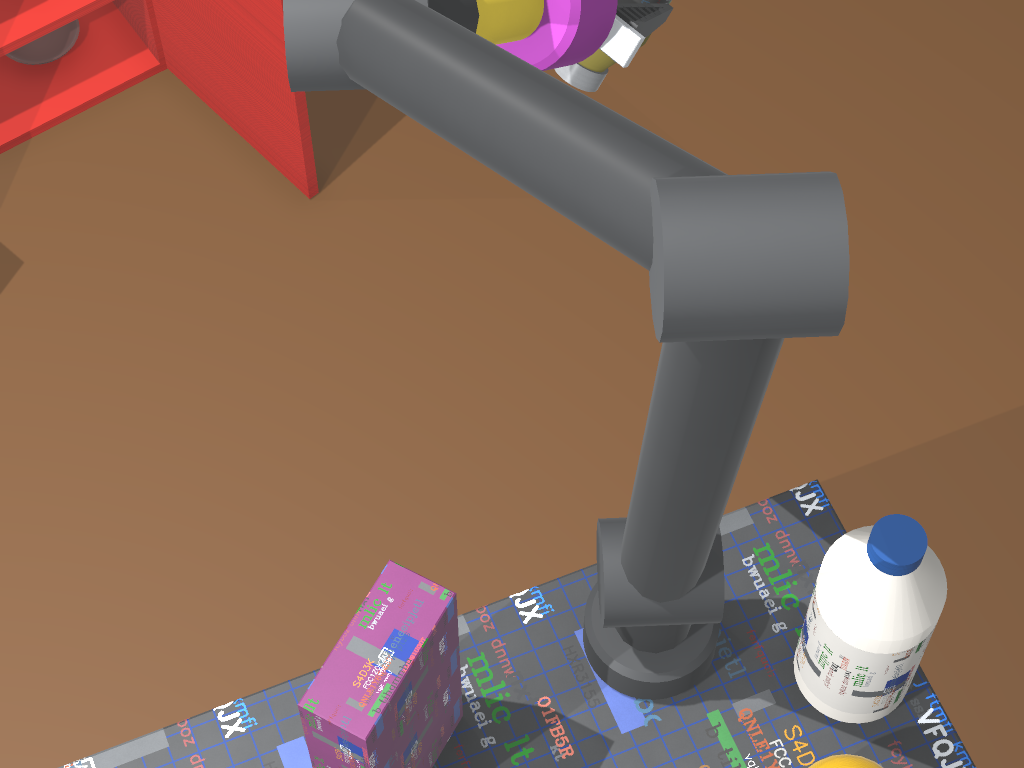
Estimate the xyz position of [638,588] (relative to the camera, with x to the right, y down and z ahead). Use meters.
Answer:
(0.069, 0.111, 1.139)

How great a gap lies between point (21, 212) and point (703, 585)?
4.862ft

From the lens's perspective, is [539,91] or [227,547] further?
[227,547]

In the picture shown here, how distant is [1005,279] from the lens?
7.813 feet

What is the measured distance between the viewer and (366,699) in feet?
3.455

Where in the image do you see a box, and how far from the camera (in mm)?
[388, 679], 1058 mm

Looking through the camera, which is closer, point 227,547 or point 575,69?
point 575,69

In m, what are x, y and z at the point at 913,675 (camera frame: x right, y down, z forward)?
(0.232, 0.169, 1.208)

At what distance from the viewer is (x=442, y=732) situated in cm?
120.1

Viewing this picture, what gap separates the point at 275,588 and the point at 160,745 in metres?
0.963

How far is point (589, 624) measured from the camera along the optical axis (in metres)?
1.227

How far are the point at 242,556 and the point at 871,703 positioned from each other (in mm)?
1115

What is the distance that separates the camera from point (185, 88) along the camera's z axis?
2.519 meters

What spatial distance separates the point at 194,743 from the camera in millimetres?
1225

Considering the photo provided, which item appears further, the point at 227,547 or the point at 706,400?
the point at 227,547

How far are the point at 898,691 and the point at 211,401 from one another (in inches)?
48.75

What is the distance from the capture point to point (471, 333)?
2.345 metres

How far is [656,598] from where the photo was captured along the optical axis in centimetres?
114.2
